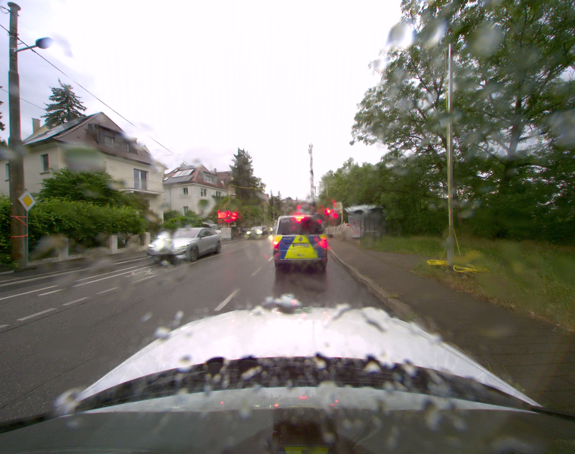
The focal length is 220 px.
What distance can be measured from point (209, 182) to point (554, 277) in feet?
133

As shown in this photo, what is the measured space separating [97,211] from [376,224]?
19.0 metres

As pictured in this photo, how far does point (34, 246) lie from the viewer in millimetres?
8804

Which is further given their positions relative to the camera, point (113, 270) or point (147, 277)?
point (113, 270)

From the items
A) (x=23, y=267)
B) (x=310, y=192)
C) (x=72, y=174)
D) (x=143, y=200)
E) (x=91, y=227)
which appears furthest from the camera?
(x=310, y=192)

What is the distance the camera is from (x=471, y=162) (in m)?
9.77

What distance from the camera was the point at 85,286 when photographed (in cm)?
566

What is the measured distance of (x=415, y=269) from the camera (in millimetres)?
6343

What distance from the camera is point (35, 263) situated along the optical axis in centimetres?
840

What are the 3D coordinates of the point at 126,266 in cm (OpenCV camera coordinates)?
(-652, 160, 849)

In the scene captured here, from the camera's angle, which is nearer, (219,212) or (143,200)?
(143,200)

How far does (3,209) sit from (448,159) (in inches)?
556

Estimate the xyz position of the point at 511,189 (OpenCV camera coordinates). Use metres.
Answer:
(11.81, -1.92, 11.58)

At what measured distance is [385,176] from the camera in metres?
13.6

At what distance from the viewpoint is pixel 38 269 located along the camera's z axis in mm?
7643

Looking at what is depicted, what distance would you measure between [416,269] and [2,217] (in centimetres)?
1369

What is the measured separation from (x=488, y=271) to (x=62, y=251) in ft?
48.4

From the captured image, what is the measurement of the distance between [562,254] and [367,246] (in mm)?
7272

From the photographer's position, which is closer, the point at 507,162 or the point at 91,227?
the point at 91,227

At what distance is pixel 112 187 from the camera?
1487 centimetres

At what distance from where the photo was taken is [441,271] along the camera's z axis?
16.7ft

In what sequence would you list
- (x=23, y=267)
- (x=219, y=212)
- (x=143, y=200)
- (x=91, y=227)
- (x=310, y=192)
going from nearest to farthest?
(x=23, y=267), (x=91, y=227), (x=143, y=200), (x=219, y=212), (x=310, y=192)

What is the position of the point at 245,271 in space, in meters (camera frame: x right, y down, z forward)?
(-1.57, 1.55, 7.35)
